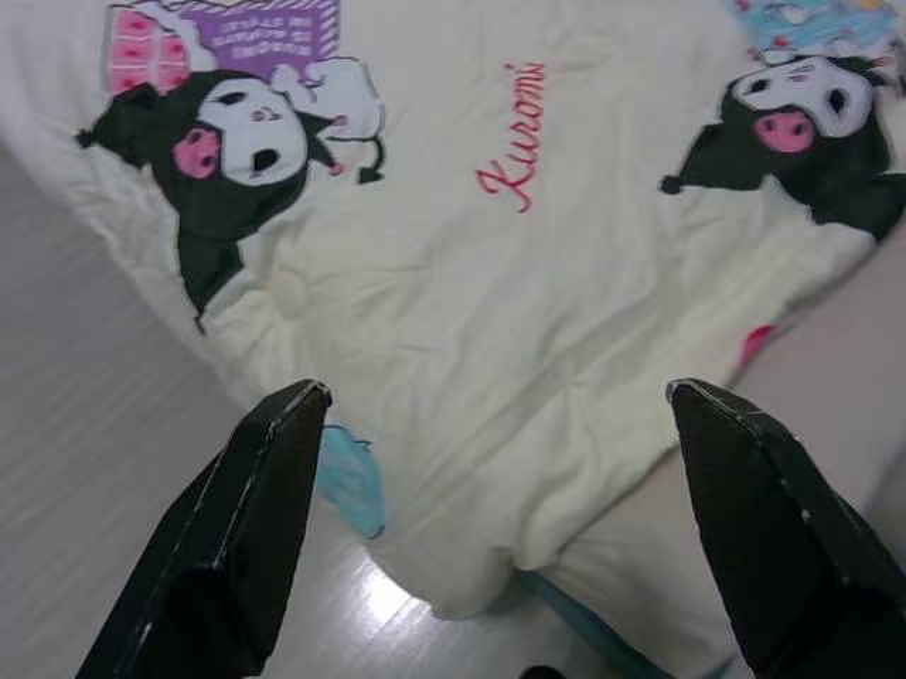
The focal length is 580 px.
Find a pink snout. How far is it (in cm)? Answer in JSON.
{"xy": [787, 133], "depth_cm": 44.1}
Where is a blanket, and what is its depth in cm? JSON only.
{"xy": [394, 201], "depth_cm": 41.9}
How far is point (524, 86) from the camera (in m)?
0.461
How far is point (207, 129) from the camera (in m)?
0.435
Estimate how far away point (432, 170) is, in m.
0.427
